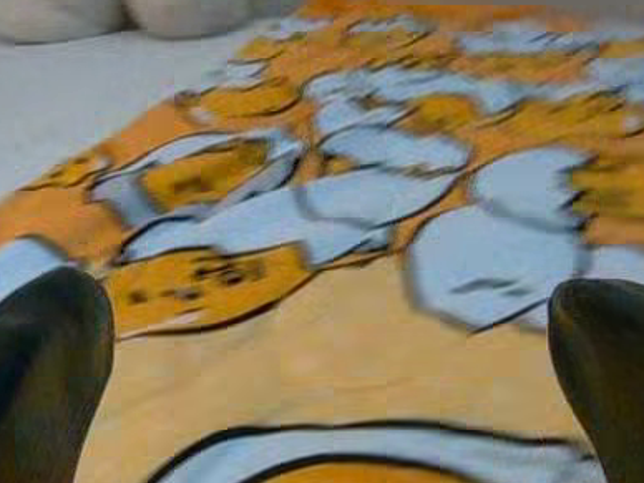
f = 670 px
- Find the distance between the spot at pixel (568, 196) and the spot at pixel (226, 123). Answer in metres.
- 0.343m
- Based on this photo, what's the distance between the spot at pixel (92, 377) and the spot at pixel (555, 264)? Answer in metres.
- 0.367m
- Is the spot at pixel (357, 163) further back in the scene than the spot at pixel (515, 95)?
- No
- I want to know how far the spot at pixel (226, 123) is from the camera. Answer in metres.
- 0.684m
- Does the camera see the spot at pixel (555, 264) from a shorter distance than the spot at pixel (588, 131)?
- Yes
